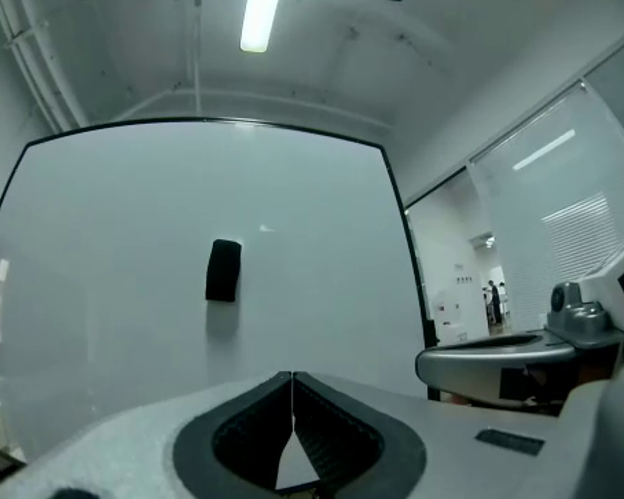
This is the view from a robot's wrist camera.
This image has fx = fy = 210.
the spot at (399, 125) depth beyond the spot at (451, 303):
0.33 metres
the spot at (428, 154) observed depth:
1.98 metres
depth to the spot at (237, 238):
0.38 metres
the spot at (358, 147) distance from viewpoint:
0.60 metres
range the spot at (358, 147) to the spot at (381, 95):
2.13 metres
the spot at (414, 113) depth:
2.04 metres
the spot at (381, 95) range from camera:
2.05 metres
